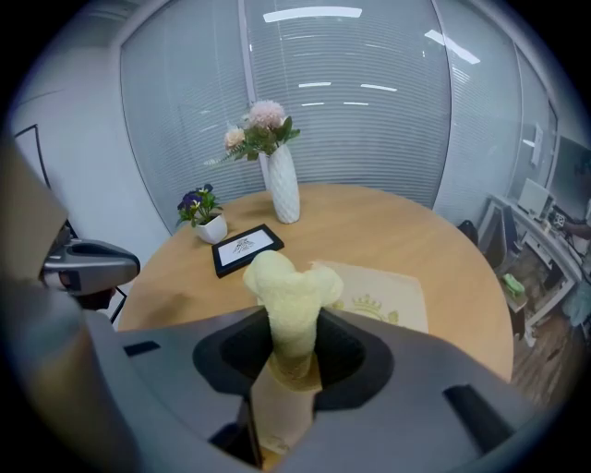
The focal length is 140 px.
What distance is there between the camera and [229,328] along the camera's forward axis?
0.060m

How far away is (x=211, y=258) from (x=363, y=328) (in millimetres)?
340

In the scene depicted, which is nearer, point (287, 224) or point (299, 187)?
point (287, 224)

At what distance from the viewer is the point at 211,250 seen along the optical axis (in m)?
0.326

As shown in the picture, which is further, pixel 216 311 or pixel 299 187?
pixel 299 187

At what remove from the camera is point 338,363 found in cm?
6.4

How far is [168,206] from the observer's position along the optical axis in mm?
873

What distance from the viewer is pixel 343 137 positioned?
58.9 cm

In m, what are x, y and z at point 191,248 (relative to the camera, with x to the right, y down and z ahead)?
(-0.308, 0.032, 0.348)

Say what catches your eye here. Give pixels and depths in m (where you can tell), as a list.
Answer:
- book [392,291]: 0.147 m
- yellow cloth [288,282]

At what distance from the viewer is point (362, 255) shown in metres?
0.265

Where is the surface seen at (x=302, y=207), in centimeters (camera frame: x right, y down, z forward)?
(1.6, -10.3, 47.5)

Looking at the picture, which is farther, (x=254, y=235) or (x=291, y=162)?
(x=254, y=235)

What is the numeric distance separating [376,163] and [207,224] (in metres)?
0.816

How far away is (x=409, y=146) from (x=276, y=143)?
0.769m

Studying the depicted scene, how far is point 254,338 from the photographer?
0.070 meters

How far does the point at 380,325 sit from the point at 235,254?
29.1cm

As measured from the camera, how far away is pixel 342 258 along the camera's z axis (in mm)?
266
